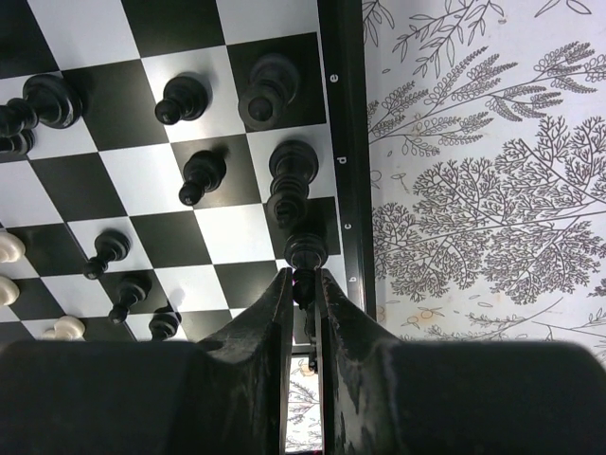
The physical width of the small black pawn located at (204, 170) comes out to 15 mm.
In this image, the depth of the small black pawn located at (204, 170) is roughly 147 mm.
